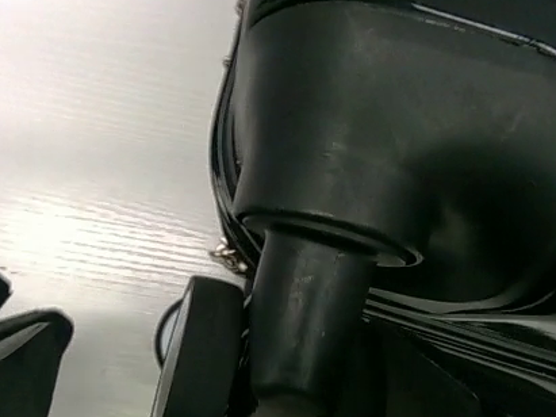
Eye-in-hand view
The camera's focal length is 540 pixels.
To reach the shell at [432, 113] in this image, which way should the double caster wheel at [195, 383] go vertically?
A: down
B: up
B
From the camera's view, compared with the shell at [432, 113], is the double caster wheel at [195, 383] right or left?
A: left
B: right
A
